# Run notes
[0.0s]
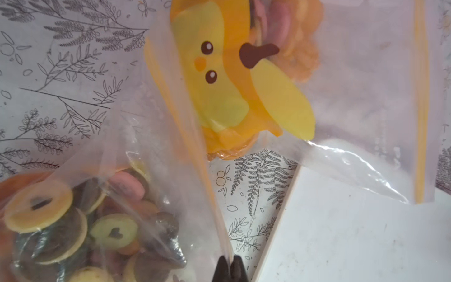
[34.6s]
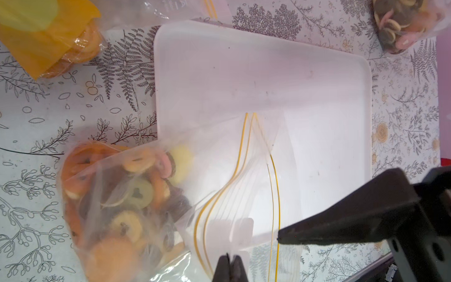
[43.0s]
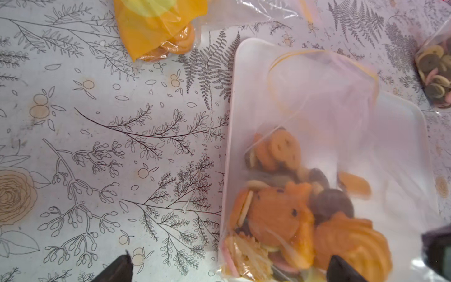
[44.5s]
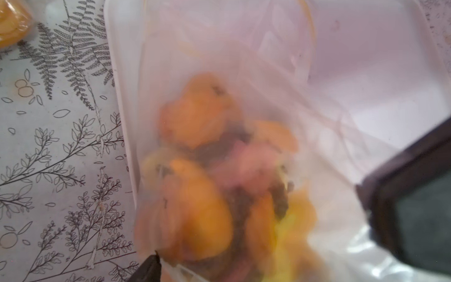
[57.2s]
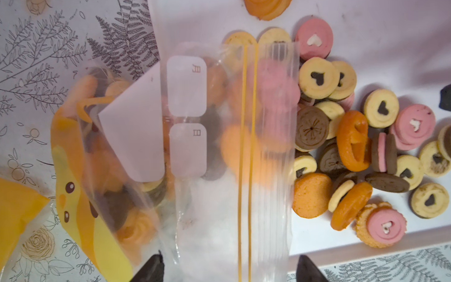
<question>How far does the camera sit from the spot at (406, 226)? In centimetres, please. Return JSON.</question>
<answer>{"result_cm": 19.0}</answer>
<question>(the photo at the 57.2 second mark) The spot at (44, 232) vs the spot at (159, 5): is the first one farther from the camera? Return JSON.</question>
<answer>{"result": true}</answer>
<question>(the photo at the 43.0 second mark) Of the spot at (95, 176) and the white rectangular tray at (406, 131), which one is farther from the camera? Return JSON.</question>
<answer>{"result": "white rectangular tray at (406, 131)"}</answer>
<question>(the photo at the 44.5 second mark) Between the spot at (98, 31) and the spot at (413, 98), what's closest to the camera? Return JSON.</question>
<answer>{"result": "spot at (98, 31)"}</answer>
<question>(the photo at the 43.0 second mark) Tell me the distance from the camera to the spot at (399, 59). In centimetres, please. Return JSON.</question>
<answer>{"result_cm": 40.2}</answer>
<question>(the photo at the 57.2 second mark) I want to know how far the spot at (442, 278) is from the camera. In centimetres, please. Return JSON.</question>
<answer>{"result_cm": 19.8}</answer>
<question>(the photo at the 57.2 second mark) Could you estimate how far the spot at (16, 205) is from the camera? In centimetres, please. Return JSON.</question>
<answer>{"result_cm": 18.2}</answer>
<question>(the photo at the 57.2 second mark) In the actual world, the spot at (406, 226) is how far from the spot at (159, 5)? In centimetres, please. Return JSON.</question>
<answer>{"result_cm": 29.1}</answer>
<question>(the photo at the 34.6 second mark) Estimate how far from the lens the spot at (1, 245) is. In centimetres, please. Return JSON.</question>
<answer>{"result_cm": 19.2}</answer>
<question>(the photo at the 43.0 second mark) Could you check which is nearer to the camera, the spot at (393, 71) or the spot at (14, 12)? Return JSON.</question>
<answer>{"result": "spot at (14, 12)"}</answer>
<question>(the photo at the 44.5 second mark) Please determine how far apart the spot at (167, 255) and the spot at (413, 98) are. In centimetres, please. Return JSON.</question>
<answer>{"result_cm": 31.0}</answer>
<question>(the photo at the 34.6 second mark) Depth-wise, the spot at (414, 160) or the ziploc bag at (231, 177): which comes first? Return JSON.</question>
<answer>{"result": "ziploc bag at (231, 177)"}</answer>
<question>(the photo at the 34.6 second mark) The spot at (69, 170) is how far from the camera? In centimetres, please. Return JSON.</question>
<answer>{"result_cm": 18.6}</answer>
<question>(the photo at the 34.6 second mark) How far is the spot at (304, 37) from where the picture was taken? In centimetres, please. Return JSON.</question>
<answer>{"result_cm": 32.9}</answer>
